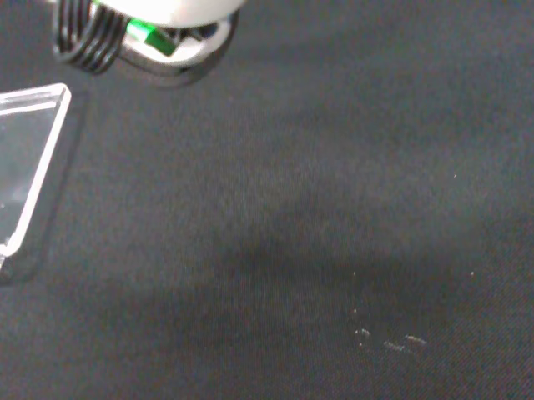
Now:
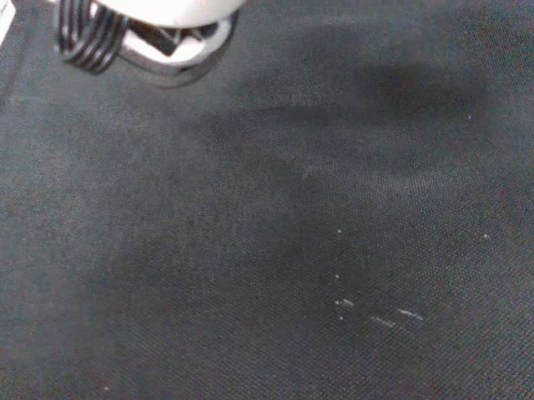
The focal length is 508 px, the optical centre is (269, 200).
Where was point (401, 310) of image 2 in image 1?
[408, 336]
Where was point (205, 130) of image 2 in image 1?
[239, 192]
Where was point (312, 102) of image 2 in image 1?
[326, 166]
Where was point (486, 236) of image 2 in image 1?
[472, 273]
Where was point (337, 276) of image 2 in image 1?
[355, 310]
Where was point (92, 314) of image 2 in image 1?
[158, 349]
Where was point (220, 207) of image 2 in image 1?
[256, 256]
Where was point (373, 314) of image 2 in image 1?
[385, 340]
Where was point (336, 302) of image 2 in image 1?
[356, 332]
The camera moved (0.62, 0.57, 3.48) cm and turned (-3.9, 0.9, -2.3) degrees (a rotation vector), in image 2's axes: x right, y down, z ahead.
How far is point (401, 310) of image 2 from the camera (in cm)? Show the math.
Same point in image 1: (408, 336)
Lens distortion: small
Corrected for the turn = (408, 336) rotated by (3.9, -0.9, 2.3) degrees = (393, 304)
Disparity in x = 393 - 401 = -8 px, too small to triangulate
Depth: about 12.2 cm
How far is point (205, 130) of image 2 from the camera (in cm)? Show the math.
Same point in image 1: (239, 192)
Lens distortion: small
Corrected for the turn = (239, 192) rotated by (3.9, -0.9, 2.3) degrees = (232, 156)
Disparity in x = 232 - 205 = 27 px
Pixels from centre = 232 - 269 = -37 px
Depth = (focal length * move right - pixels from centre * move ahead) / disparity = (508 * 0.62 - (-37) * 3.48) / 27 = (314.96 - (-128.76)) / 27 = 443.72 / 27 = 16.4 cm
